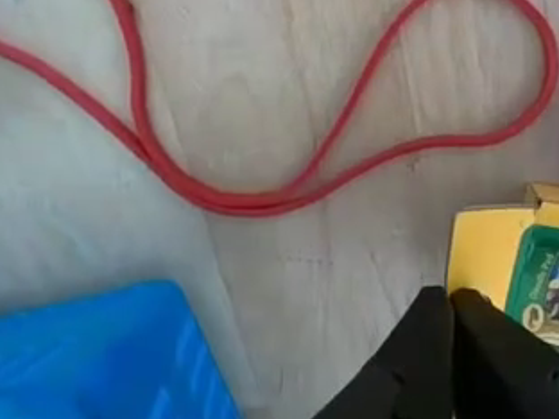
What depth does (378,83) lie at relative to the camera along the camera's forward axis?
108mm

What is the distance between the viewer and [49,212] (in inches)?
5.24

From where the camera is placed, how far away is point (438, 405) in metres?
0.06

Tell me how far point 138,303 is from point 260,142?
1.59 inches

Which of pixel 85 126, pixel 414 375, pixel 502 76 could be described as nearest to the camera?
pixel 414 375

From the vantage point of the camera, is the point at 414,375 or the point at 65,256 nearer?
the point at 414,375

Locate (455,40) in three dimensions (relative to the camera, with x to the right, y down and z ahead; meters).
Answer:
(0.032, -0.031, 0.102)

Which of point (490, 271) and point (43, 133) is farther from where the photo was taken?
point (43, 133)

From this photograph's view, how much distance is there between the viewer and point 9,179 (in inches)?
5.19

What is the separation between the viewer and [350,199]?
119 mm

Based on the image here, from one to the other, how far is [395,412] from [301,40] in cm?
7.1

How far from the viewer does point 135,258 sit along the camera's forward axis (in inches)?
5.29

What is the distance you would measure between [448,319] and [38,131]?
0.291 feet

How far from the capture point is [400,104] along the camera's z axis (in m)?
0.11

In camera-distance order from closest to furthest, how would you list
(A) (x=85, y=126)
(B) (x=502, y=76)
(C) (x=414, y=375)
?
(C) (x=414, y=375), (B) (x=502, y=76), (A) (x=85, y=126)

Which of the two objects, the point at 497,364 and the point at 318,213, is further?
the point at 318,213

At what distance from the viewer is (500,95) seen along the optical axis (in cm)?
10.4

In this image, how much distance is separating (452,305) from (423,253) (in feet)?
0.09

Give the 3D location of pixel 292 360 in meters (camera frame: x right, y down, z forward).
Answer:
(0.004, 0.036, 0.138)

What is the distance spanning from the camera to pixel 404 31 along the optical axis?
0.339 feet

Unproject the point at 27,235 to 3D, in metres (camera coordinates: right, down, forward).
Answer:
(-0.053, 0.006, 0.137)

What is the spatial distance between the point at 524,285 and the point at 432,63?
0.05 m

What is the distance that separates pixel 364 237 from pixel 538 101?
0.147ft
